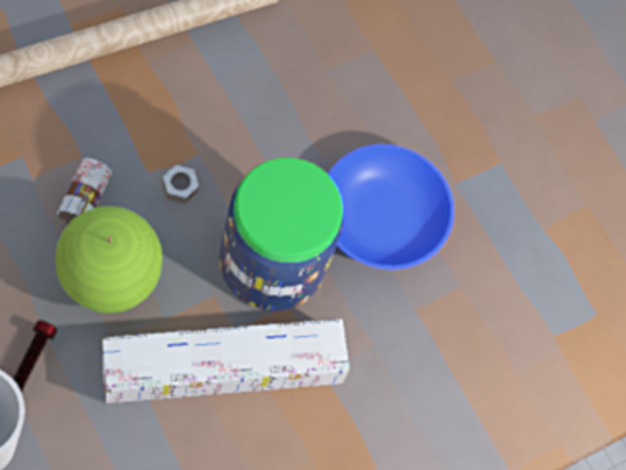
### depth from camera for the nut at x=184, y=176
1.27 m

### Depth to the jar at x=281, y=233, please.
1.14 m

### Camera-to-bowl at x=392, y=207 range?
1.29 m

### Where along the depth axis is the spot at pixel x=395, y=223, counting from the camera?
1.29 m

